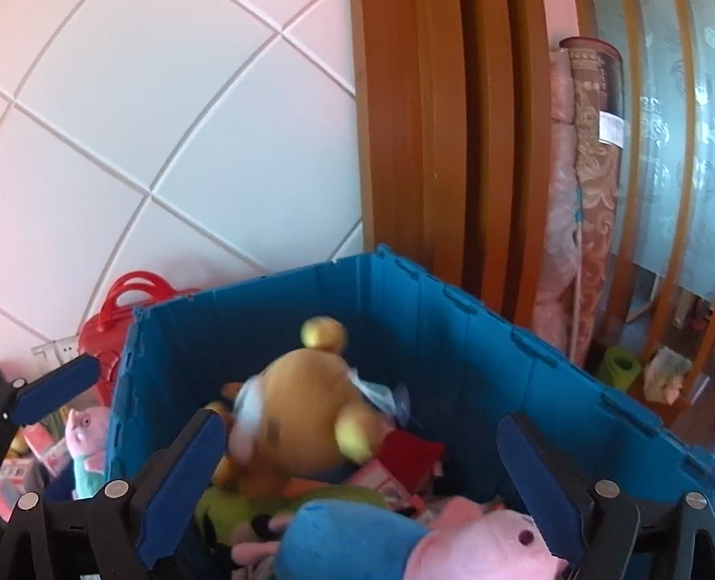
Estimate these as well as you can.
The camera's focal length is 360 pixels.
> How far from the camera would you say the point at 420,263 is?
approximately 78.6 cm
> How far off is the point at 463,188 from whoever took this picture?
approximately 70.5 cm
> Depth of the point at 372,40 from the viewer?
approximately 55.2 cm
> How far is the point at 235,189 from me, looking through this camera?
approximately 68.0 cm
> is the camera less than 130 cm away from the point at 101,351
yes
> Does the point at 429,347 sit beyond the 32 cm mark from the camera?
yes
